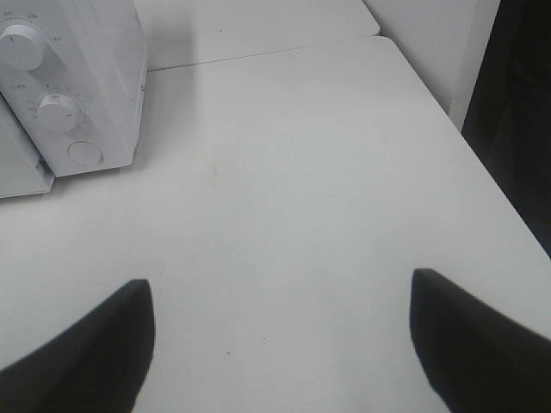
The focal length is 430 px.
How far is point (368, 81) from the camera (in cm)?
63.2
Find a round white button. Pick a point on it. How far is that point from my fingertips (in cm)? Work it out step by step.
Where the fingertips would meet: pixel (276, 303), depth ≈ 12.0 cm
Round white button: pixel (23, 46), depth ≈ 38.9 cm
Forward = object depth − fingertip depth = 38.9 − 12.0 = 26.9 cm
Right of the fingertips ≈ -22.5 cm
Down from the fingertips ≈ -16.1 cm
Straight-line distance = √(forward² + right² + down²) = √(26.9² + (-22.5)² + (-16.1)²) = 38.6 cm
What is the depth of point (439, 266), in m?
0.411
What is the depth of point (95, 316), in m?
0.095
